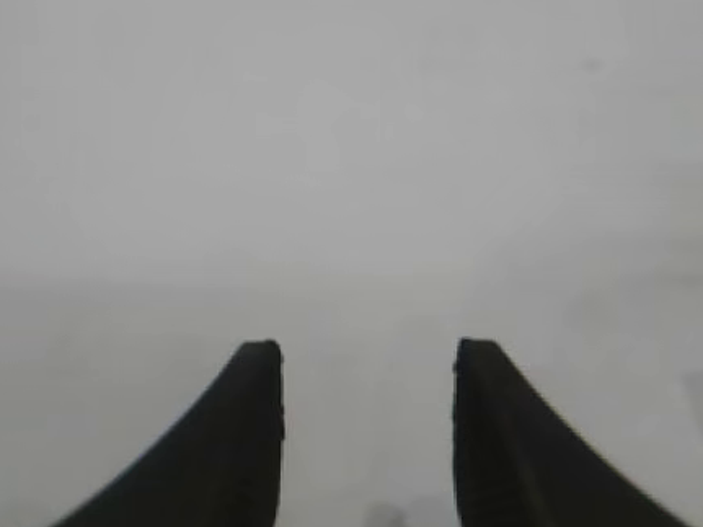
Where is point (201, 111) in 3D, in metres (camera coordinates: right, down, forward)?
(-0.049, -0.050, 0.276)

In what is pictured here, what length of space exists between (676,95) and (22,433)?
0.225 m

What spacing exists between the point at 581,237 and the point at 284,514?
0.378ft

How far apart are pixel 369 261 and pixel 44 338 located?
0.285ft

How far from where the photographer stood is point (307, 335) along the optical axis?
220 millimetres

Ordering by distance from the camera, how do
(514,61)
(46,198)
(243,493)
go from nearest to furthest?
(243,493) → (46,198) → (514,61)

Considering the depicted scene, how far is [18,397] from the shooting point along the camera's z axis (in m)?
0.206

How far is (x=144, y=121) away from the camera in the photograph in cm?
27.2

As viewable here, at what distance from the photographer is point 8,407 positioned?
204 mm

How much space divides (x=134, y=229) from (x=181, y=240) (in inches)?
0.57

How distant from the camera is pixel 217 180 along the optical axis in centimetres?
25.6

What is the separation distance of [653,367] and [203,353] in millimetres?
114

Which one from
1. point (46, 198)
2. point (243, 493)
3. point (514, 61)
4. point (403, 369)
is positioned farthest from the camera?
point (514, 61)

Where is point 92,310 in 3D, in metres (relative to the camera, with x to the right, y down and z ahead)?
(-0.067, 0.012, 0.223)

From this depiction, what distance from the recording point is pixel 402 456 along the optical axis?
199 millimetres

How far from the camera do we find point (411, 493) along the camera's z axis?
7.60 inches

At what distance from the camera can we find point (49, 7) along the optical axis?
312mm

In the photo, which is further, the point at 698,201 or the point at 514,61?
the point at 514,61

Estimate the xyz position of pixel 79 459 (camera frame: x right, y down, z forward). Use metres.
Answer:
(-0.061, 0.044, 0.196)

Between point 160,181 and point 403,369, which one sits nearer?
point 403,369

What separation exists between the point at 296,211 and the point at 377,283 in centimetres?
3.5

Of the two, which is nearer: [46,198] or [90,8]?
[46,198]

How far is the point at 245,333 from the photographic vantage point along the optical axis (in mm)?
220
